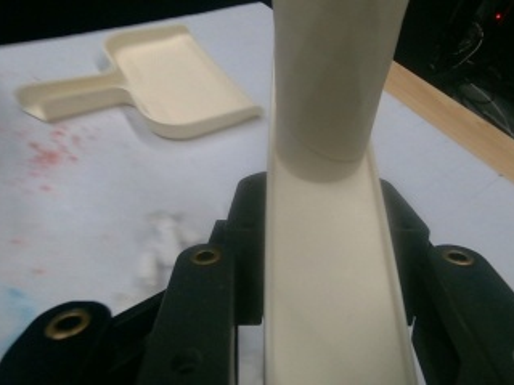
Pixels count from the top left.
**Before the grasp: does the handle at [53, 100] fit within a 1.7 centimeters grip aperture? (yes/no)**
No

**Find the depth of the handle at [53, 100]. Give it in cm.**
Roughly 28.4 centimeters

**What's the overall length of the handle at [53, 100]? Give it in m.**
Roughly 0.083 meters

